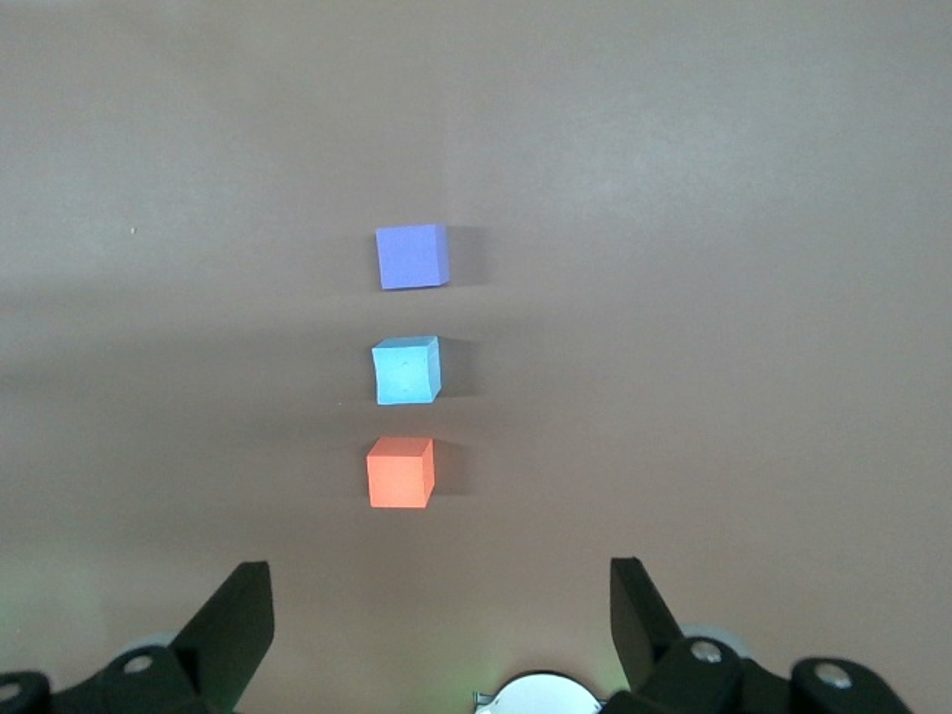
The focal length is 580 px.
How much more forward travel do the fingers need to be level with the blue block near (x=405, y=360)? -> 43.3 centimetres
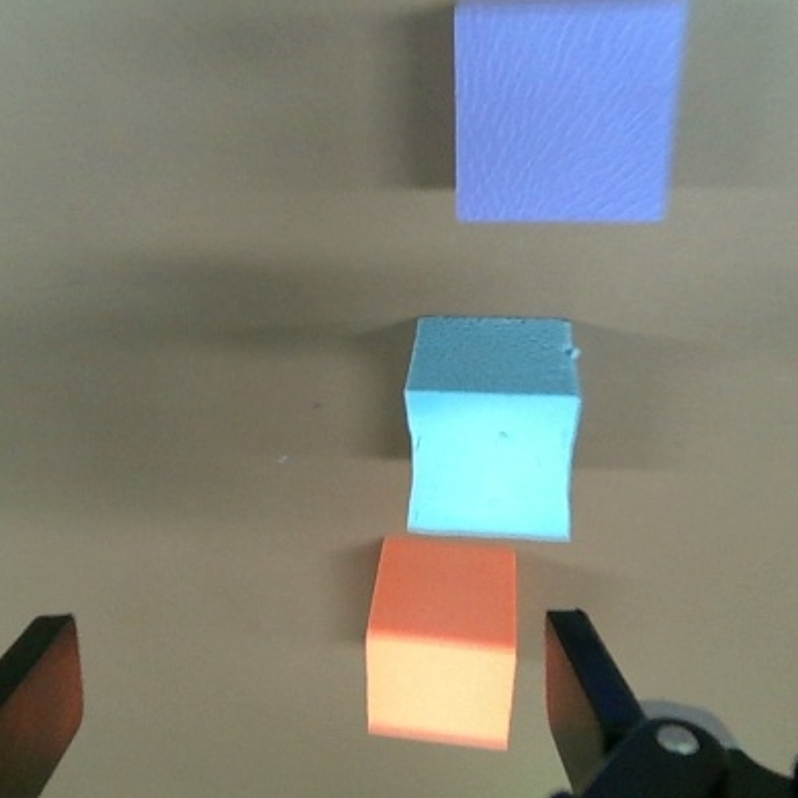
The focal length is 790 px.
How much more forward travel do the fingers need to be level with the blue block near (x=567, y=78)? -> 6.4 centimetres
